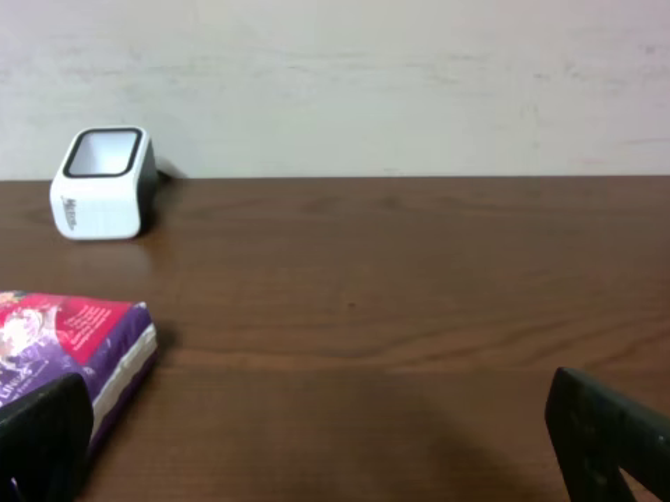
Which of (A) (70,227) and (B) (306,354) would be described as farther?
(A) (70,227)

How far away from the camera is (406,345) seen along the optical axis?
0.343 meters

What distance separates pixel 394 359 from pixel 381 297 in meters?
0.071

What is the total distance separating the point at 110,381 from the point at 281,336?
5.06 inches

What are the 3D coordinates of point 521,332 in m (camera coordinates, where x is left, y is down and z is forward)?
(-0.144, 0.063, 0.357)

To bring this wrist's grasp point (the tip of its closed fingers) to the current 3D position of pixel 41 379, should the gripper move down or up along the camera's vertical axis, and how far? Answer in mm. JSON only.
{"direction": "down", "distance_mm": 34}

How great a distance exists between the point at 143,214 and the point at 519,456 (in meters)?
0.396

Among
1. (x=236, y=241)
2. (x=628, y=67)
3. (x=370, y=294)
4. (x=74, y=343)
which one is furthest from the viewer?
(x=628, y=67)

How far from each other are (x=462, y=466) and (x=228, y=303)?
0.219m

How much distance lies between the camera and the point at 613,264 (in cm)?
43.7

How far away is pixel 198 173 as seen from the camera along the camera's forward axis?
58.0 centimetres

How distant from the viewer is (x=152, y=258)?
17.25 inches

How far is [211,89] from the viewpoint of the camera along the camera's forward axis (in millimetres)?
525

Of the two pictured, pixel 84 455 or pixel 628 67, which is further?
pixel 628 67

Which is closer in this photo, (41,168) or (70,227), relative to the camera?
(70,227)

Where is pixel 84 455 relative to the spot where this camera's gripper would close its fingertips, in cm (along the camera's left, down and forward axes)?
(4.6, 0.7, -0.6)

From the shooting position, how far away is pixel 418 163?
57.8 centimetres

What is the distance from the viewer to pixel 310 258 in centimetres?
44.1

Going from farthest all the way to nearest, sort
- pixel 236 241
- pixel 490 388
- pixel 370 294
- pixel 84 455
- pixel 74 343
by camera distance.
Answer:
1. pixel 236 241
2. pixel 370 294
3. pixel 490 388
4. pixel 74 343
5. pixel 84 455

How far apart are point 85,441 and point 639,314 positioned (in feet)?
1.358

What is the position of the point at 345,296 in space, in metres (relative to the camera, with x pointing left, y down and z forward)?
(-0.009, 0.039, 0.391)

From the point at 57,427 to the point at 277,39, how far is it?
0.499 m

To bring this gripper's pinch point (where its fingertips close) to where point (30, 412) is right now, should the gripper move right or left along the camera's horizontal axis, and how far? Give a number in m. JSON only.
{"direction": "left", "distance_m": 0.047}

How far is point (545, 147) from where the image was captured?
1.872 feet

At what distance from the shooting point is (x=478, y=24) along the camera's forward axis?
0.497m

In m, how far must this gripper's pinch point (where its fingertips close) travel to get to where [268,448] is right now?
0.195

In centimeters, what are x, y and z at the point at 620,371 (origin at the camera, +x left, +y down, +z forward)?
(-19.9, 8.4, 32.3)
